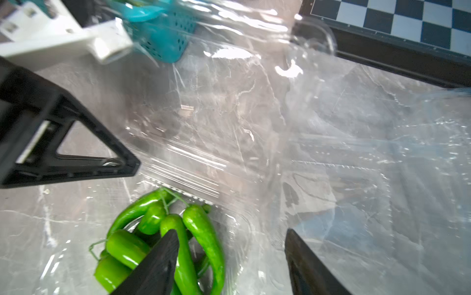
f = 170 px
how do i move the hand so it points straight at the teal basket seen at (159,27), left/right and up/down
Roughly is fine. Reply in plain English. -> Depth aside, aligning with the teal basket seen at (159,27) needs a move of 89mm to the left and 117mm up.
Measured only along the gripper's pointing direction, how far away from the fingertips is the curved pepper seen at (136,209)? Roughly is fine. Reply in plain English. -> Counting only the direction the gripper points, the curved pepper seen at (136,209) is ahead of the jaw tips by 77mm.
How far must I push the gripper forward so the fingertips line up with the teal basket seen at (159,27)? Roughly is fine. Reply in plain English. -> The approach-axis offset between the TCP and the teal basket seen at (159,27) is 178mm.
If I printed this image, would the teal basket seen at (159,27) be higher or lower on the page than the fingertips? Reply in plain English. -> The teal basket seen at (159,27) is higher in the image.
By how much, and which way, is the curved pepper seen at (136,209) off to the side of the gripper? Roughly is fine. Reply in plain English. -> The lateral move that lines the hand up with the curved pepper seen at (136,209) is 111mm to the left.
